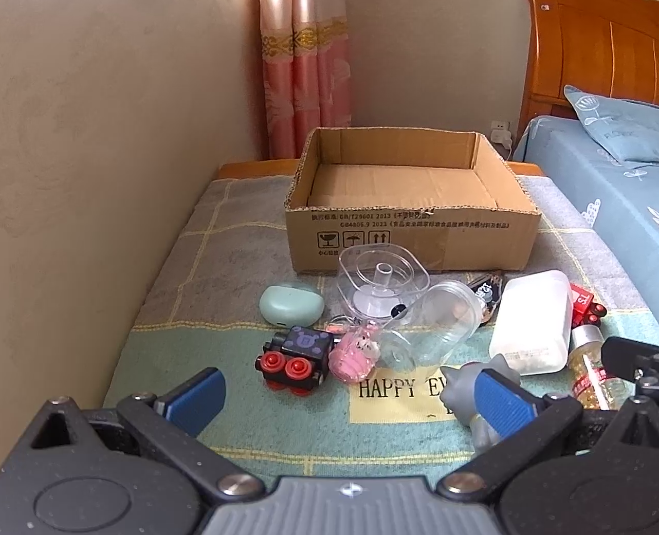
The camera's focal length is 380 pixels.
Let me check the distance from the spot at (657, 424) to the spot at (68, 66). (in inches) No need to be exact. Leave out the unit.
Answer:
16
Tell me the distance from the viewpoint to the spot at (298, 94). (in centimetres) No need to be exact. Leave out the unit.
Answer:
81
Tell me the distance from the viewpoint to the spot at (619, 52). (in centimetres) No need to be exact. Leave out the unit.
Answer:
104
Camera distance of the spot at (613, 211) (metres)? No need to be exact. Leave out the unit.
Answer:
0.78
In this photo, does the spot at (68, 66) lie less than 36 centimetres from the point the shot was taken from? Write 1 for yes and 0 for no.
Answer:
1
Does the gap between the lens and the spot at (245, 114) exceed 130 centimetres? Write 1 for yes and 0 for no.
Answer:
0
